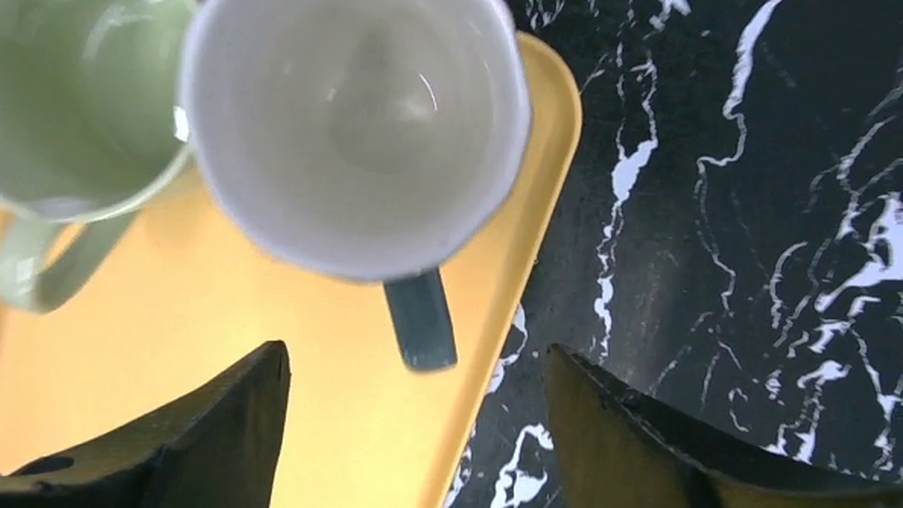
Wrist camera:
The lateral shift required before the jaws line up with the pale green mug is 11.8 centimetres to the left.
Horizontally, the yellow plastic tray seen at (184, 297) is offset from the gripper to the left.
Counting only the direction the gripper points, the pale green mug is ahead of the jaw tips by 11.5 centimetres.
